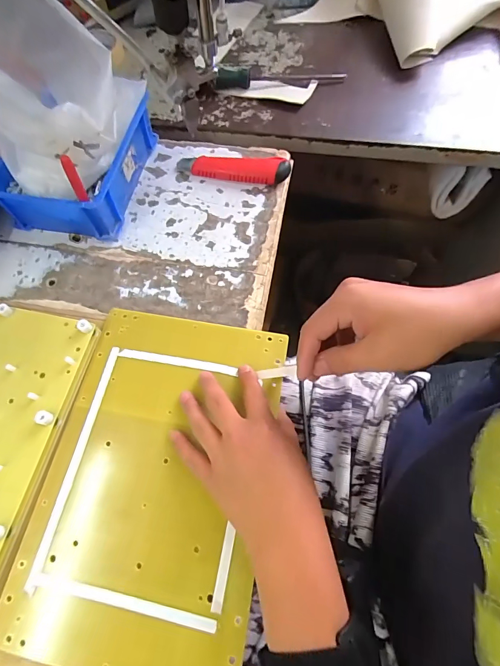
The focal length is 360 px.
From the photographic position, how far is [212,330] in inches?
15.04

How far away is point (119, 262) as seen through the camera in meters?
0.421

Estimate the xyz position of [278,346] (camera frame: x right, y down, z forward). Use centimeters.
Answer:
(2.8, 1.3, 37.4)

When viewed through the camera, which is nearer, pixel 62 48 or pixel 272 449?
pixel 272 449

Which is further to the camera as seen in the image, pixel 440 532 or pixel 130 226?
pixel 130 226

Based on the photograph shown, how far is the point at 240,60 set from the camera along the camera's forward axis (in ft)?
1.927

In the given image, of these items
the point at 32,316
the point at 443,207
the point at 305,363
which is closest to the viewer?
the point at 305,363

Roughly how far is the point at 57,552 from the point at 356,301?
0.315 metres

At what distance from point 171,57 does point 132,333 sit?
257mm

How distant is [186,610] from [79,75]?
545 millimetres

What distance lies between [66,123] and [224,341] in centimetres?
25.9

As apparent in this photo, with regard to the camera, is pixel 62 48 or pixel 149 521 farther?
pixel 62 48

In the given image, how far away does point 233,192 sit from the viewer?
462 mm

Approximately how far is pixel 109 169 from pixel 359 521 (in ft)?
1.575

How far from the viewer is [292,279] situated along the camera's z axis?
1.077 m

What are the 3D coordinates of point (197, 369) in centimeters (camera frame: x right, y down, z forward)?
(-5.3, 3.6, 36.3)

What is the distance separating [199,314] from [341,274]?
0.748 metres

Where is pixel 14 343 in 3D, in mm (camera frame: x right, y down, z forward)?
(-238, 10, 358)

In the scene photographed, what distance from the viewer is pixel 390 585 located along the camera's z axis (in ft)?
1.109

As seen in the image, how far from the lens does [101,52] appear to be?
36.0 cm

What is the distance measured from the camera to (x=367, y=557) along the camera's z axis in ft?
1.203

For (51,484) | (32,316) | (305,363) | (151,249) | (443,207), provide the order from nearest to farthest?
(305,363)
(51,484)
(32,316)
(151,249)
(443,207)

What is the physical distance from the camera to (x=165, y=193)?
18.24 inches
